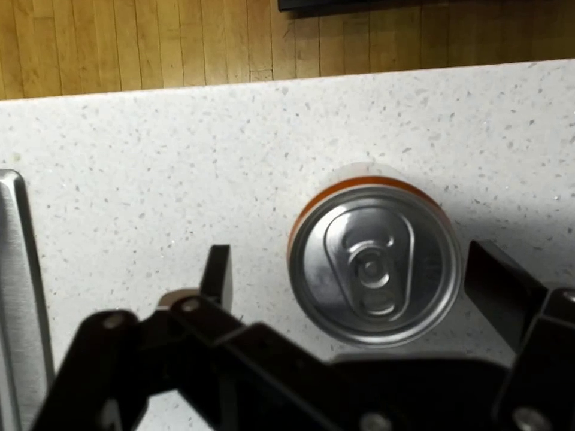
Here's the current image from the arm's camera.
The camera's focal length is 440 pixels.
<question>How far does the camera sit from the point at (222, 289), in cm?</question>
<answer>Roughly 13 cm</answer>
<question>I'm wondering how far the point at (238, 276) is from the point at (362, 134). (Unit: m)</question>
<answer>Roughly 0.10 m</answer>
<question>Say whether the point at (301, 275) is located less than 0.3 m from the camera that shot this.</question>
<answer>Yes</answer>
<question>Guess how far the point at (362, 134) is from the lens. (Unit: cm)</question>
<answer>Roughly 23 cm</answer>
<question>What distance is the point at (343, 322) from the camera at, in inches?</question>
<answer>Roughly 6 in</answer>
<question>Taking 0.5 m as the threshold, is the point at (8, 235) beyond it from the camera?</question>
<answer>No</answer>
